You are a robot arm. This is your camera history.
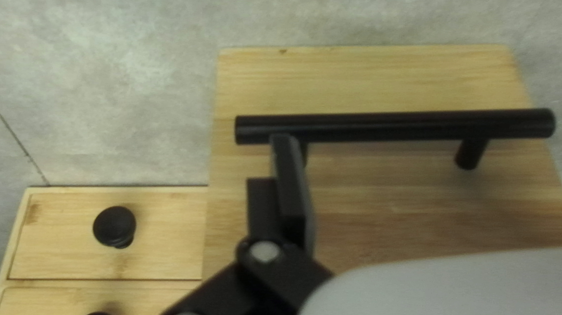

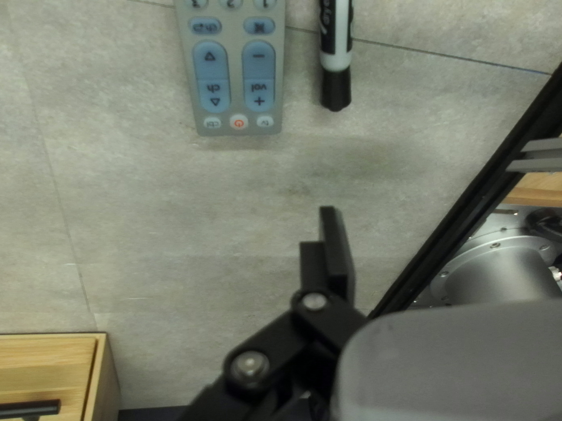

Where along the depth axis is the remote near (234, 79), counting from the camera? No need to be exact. By my estimate, the remote near (234, 79) is 0.21 m from the camera.
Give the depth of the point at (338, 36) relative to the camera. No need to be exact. Relative to the camera, the point at (338, 36) sits at a depth of 0.20 m.
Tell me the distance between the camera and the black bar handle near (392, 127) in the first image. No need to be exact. The z-distance from the camera to the black bar handle near (392, 127) in the first image is 0.23 m.
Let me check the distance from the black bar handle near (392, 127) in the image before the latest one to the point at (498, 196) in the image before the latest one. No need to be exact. Taking depth into account, the black bar handle near (392, 127) in the image before the latest one and the point at (498, 196) in the image before the latest one are 0.06 m apart.
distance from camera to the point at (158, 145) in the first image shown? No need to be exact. The point at (158, 145) in the first image shown is at a depth of 0.37 m.
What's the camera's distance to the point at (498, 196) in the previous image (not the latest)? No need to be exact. The point at (498, 196) in the previous image (not the latest) has a depth from the camera of 0.25 m.
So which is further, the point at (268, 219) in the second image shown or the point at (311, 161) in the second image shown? Of the point at (268, 219) in the second image shown and the point at (311, 161) in the second image shown, the more remote from the camera is the point at (268, 219) in the second image shown.
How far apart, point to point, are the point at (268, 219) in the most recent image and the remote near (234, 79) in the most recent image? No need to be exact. A straight line from the point at (268, 219) in the most recent image to the remote near (234, 79) in the most recent image would be 0.14 m long.
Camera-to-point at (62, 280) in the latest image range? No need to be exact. Looking through the camera, the point at (62, 280) in the latest image is about 0.37 m away.
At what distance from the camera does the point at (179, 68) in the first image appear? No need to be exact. The point at (179, 68) in the first image has a depth from the camera of 0.31 m.
